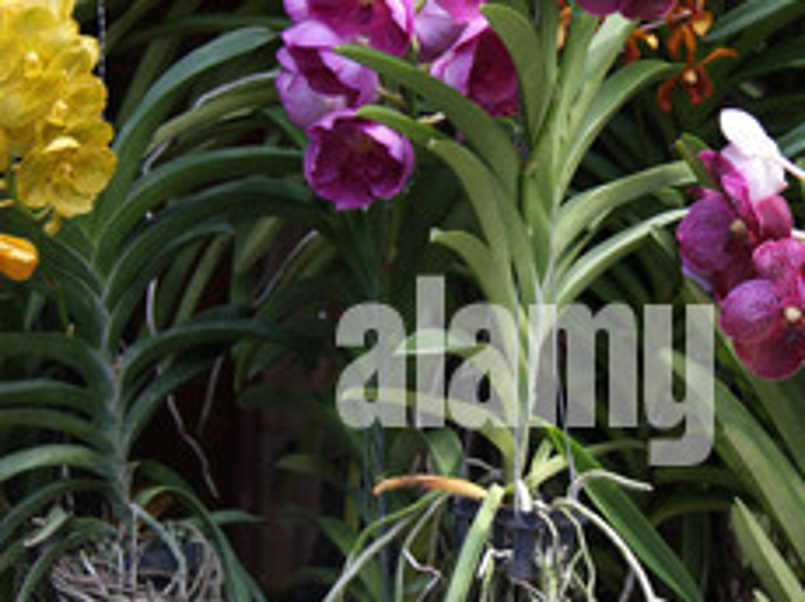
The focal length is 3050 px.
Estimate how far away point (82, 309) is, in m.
2.284
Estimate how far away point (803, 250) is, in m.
2.042
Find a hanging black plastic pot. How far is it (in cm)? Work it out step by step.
Pixel: (516, 533)
Edges: (453, 516), (565, 544)
Apparent size = sqrt((565 - 453)**2 + (544 - 516)**2) = 115 px
Real size ~ 8.0 cm
Depth = focal length * real size / apparent size = 3050 * 8.0 / 115 = 212.2 cm
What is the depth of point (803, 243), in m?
2.052
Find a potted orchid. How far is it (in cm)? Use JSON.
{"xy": [519, 250], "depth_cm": 216.1}
